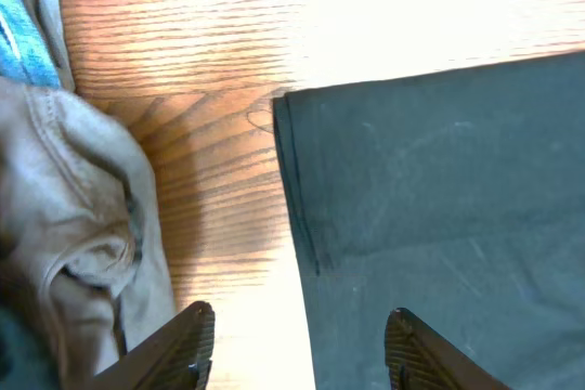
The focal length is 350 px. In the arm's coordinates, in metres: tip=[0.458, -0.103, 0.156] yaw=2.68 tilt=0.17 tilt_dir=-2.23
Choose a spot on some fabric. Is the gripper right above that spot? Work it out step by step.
Fabric: pixel (61, 177)
Where the gripper would land: (293, 176)
Error right in the image: about -0.098 m
Error up in the image: about 0.025 m
Image right, in the arm's axes = (cos(yaw), sin(yaw)) = (cos(2.68), sin(2.68)) = (-0.895, 0.445)
Image up, in the arm's axes = (-sin(yaw), cos(yaw)) = (-0.445, -0.895)
Move = error right * image right + error up * image up = -0.098 * (-0.895, 0.445) + 0.025 * (-0.445, -0.895) = (0.077, -0.066) m
Goal = tip + move = (0.458, -0.103) + (0.077, -0.066) = (0.535, -0.169) m
Length of the move = sqrt(0.077^2 + (-0.066)^2) = 0.101 m
Lined up (within 0.02 m)? 0.101 >= 0.02, so no
